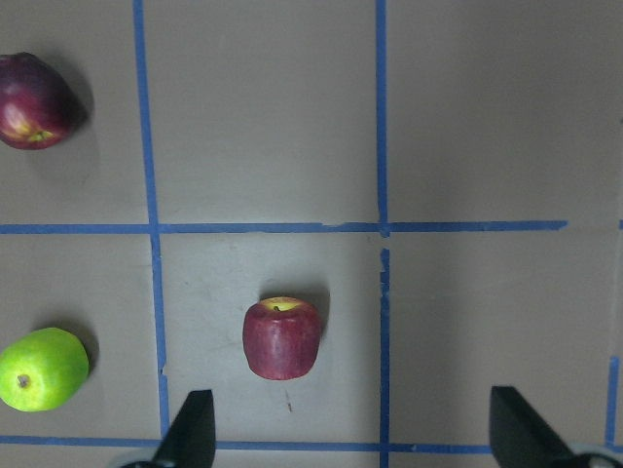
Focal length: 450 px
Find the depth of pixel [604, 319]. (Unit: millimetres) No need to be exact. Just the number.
468

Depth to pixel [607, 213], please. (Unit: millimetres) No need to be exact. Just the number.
454

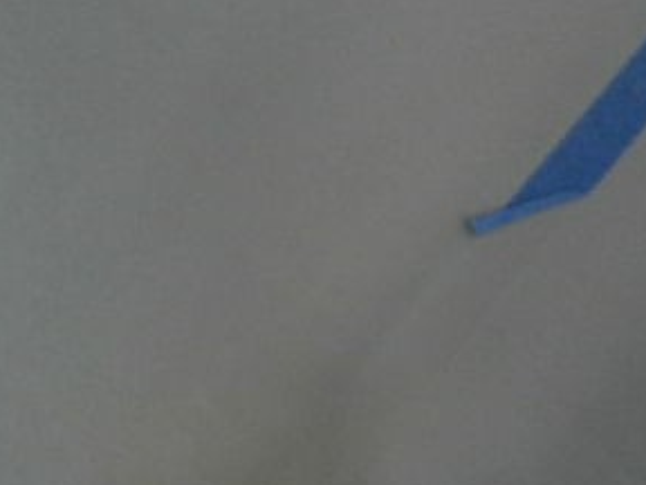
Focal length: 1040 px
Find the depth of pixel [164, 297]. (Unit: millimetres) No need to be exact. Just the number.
170

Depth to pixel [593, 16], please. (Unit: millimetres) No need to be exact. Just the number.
188

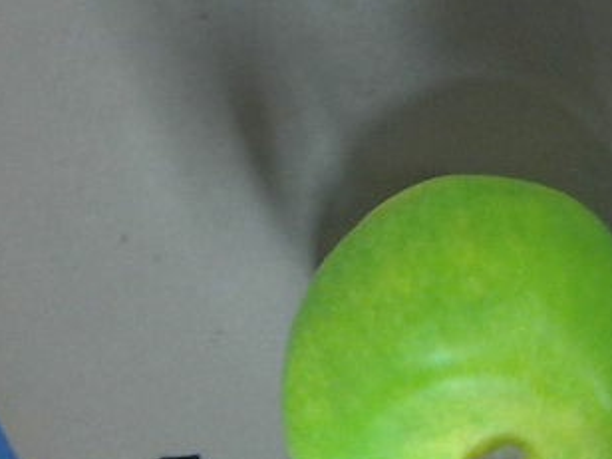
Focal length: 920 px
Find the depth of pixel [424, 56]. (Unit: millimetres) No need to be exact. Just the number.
194

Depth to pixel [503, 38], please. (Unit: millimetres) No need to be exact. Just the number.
190

